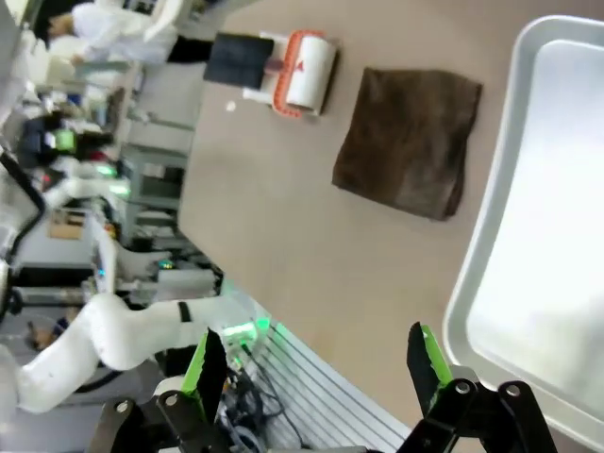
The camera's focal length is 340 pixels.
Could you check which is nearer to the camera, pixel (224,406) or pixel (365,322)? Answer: pixel (365,322)
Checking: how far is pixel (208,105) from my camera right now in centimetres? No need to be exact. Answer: 79 cm
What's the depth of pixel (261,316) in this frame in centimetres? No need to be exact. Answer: 80 cm
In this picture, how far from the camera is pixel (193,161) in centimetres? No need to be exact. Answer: 83 cm
